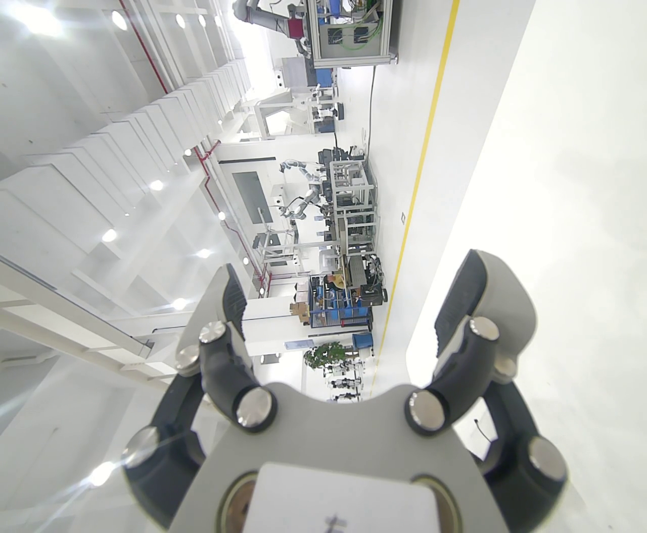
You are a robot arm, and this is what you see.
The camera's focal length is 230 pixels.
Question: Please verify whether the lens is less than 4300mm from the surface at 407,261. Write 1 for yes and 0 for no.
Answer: 1

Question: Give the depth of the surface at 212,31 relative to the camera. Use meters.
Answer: 5.601m

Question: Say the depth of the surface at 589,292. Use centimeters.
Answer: 20.4cm

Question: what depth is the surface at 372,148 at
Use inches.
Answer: 163.1in

